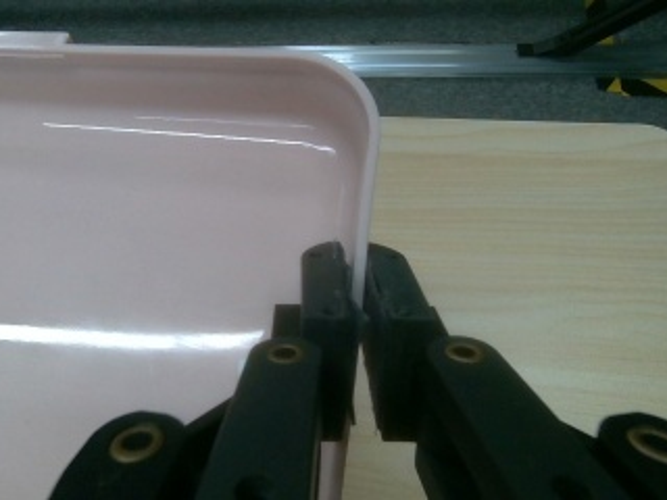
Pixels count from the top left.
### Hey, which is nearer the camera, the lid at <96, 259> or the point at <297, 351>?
The point at <297, 351>, by the look of it.

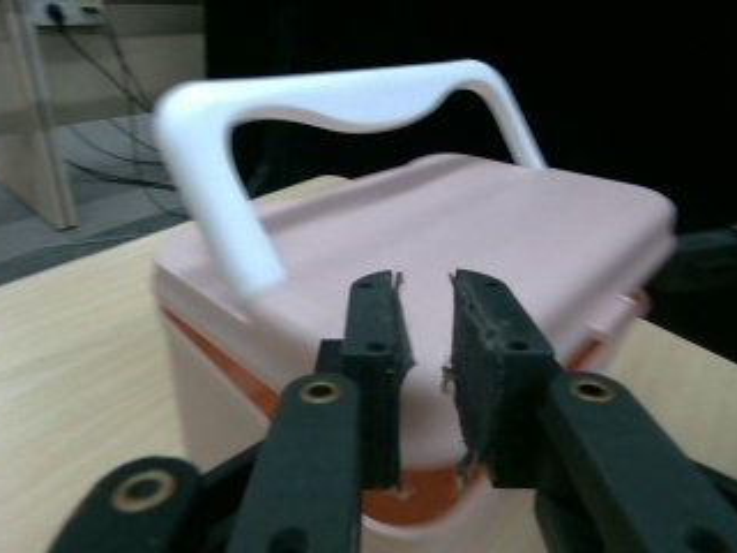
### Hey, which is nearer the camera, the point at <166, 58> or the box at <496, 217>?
The box at <496, 217>, by the look of it.

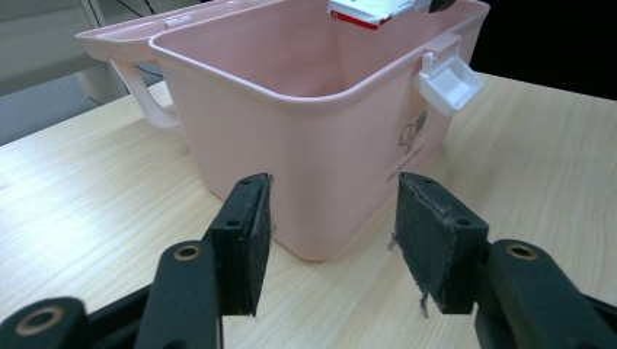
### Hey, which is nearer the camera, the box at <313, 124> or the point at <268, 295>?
The box at <313, 124>, by the look of it.

